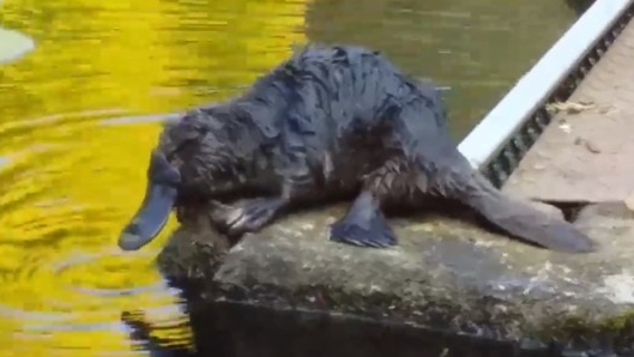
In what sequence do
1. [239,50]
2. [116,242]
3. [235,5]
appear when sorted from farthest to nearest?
[235,5] → [239,50] → [116,242]

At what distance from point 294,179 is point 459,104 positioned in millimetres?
1700

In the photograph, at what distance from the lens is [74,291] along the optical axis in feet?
9.19

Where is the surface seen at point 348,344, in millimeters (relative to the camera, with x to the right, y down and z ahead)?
(58, 309, 2692)

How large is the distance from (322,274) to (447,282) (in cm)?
24

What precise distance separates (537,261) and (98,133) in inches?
59.3

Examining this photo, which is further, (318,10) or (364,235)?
(318,10)

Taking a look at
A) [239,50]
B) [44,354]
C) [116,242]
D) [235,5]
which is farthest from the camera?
[235,5]

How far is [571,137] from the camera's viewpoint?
3833 millimetres

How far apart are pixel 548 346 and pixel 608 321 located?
12cm

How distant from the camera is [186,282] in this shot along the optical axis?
2.91 meters

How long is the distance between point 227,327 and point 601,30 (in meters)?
2.90

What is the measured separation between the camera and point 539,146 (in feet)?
12.3

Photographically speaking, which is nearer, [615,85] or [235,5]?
[615,85]

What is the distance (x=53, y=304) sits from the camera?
273 cm

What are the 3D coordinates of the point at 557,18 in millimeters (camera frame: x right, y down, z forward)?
(1053, -700, 6322)

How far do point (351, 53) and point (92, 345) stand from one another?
880 mm

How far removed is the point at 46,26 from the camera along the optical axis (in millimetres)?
5251

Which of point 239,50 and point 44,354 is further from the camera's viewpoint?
point 239,50

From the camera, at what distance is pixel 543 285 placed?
8.86 feet

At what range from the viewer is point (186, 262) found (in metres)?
2.92

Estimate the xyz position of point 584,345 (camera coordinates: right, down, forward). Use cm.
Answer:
(49, 31, 268)

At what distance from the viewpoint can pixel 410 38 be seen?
18.1 ft
